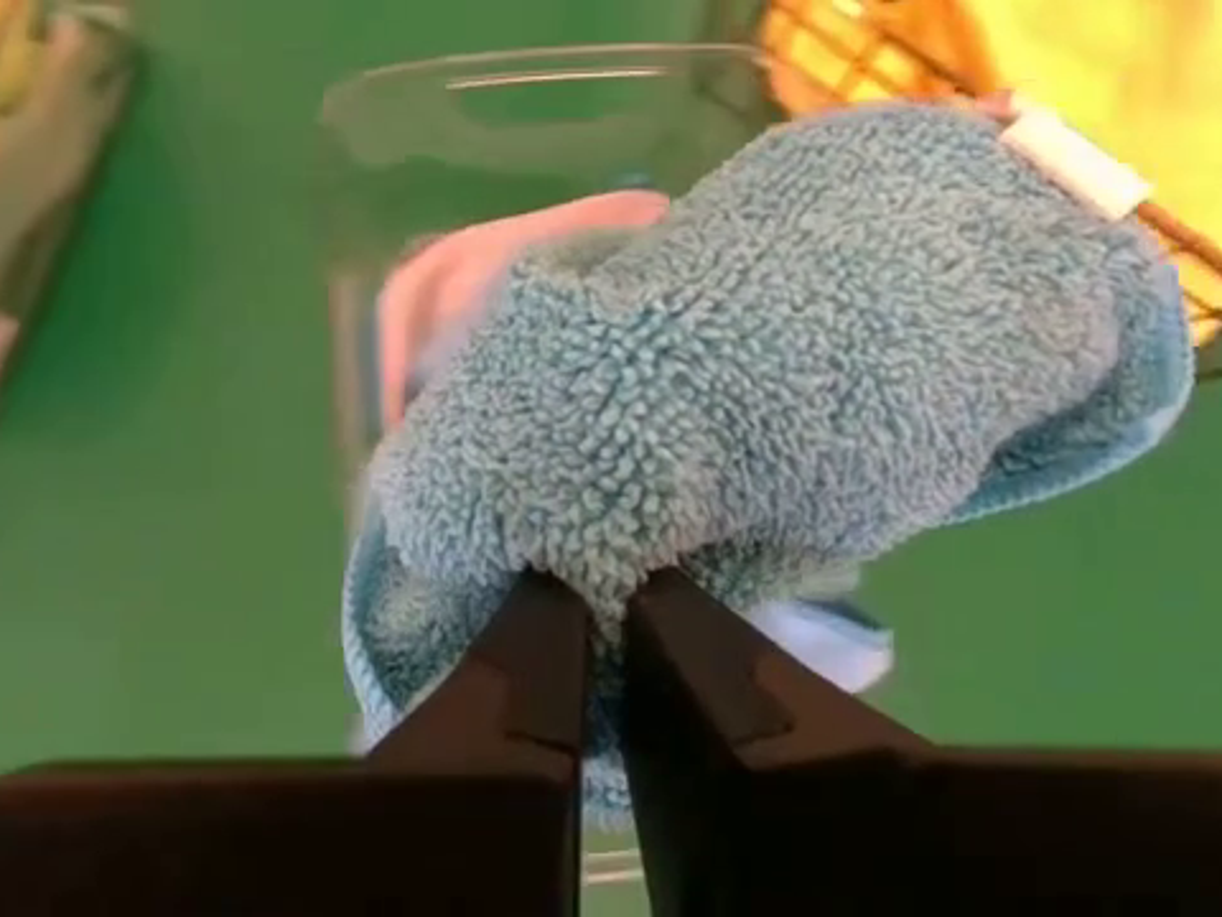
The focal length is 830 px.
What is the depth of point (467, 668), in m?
0.071
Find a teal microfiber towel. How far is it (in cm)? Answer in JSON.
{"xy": [810, 357], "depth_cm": 10.4}
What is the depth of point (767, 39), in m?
0.364
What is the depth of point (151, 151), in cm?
37.9
